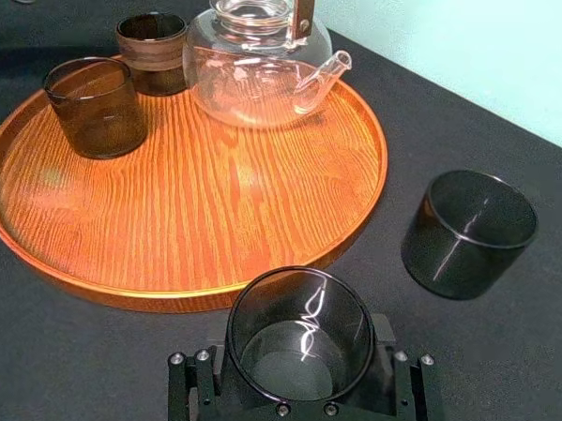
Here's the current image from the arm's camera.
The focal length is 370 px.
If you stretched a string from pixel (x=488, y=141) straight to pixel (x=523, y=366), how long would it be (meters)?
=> 0.23 meters
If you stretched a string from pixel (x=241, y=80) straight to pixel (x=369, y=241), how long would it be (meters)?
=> 0.17 meters
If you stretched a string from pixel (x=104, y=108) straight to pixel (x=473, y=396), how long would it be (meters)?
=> 0.31 meters
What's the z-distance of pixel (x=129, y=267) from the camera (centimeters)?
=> 24 centimeters
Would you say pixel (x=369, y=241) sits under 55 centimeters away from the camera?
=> yes
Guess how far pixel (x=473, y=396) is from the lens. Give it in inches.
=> 8 inches
